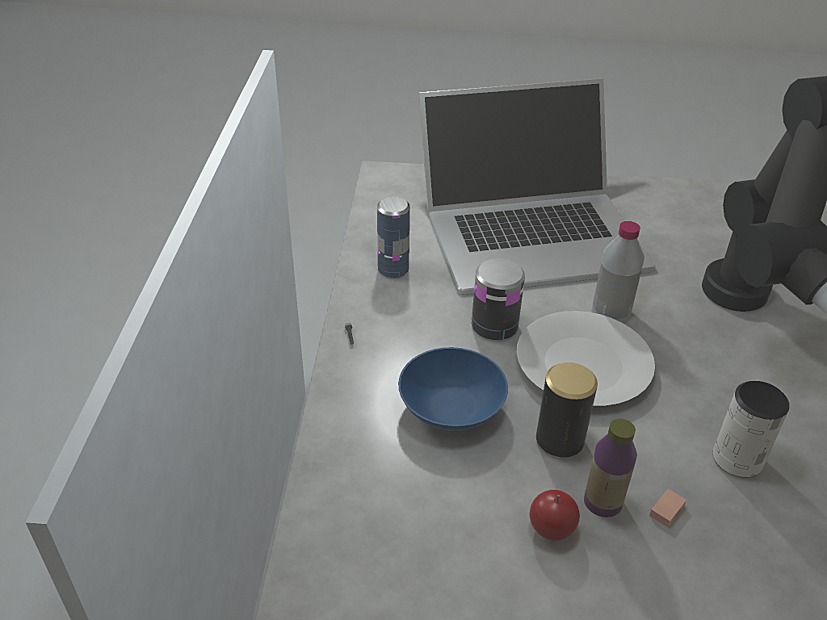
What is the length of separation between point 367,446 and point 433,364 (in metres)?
0.164

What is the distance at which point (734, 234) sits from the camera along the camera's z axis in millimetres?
1340

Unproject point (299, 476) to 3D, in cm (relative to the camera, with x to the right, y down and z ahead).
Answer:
(-15.0, 21.8, 111.1)

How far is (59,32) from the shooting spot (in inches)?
153.91

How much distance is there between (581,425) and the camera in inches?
43.34

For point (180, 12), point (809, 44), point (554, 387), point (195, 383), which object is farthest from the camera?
point (180, 12)

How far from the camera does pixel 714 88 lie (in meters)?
3.592

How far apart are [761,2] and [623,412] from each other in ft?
10.602

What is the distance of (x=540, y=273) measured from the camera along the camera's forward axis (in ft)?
4.691

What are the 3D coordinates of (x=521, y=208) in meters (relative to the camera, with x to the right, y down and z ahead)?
(0.200, -0.188, 1.577)

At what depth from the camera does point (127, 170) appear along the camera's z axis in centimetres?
301.0

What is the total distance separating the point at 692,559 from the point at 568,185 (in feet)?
2.588

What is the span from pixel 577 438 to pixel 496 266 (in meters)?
0.302

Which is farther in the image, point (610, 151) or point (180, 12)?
point (180, 12)

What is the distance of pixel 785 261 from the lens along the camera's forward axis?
106.6 centimetres

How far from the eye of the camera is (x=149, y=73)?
3607mm

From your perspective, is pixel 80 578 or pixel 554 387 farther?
pixel 554 387
